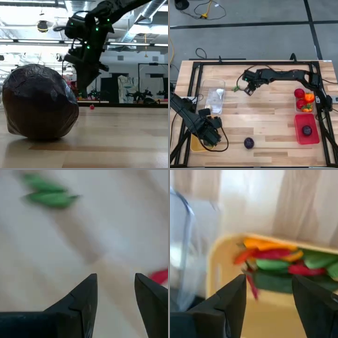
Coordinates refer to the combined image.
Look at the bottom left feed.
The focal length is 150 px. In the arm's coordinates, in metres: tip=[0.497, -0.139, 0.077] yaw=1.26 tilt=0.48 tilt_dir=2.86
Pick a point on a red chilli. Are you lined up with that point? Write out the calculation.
Red chilli: at (165, 273)
Spot straight below the gripper: (111, 277)
Gap right in the picture: about 0.064 m
Gap up in the picture: about 0.005 m
Picture right, in the arm's axes = (cos(yaw), sin(yaw)) = (cos(1.26), sin(1.26)) = (0.306, 0.952)
Picture up, in the arm's axes = (-sin(yaw), cos(yaw)) = (-0.952, 0.306)
Move = gap right * picture right + gap up * picture up = 0.064 * (0.306, 0.952) + 0.005 * (-0.952, 0.306) = (0.015, 0.062) m
New position = tip + move = (0.497, -0.139) + (0.015, 0.062) = (0.512, -0.077) m
Length of the move = sqrt(0.015^2 + 0.062^2) = 0.064 m
Lined up (within 0.02 m)? 0.064 >= 0.02, so no
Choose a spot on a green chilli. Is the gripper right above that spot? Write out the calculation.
Green chilli: at (48, 195)
Spot straight below the gripper: (111, 277)
Gap right in the picture: about -0.075 m
Gap up in the picture: about 0.095 m
Picture right, in the arm's axes = (cos(yaw), sin(yaw)) = (cos(1.26), sin(1.26)) = (0.306, 0.952)
Picture up, in the arm's axes = (-sin(yaw), cos(yaw)) = (-0.952, 0.306)
Move = gap right * picture right + gap up * picture up = -0.075 * (0.306, 0.952) + 0.095 * (-0.952, 0.306) = (-0.113, -0.042) m
New position = tip + move = (0.497, -0.139) + (-0.113, -0.042) = (0.384, -0.181) m
Length of the move = sqrt((-0.113)^2 + (-0.042)^2) = 0.121 m
Lined up (within 0.02 m)? 0.121 >= 0.02, so no
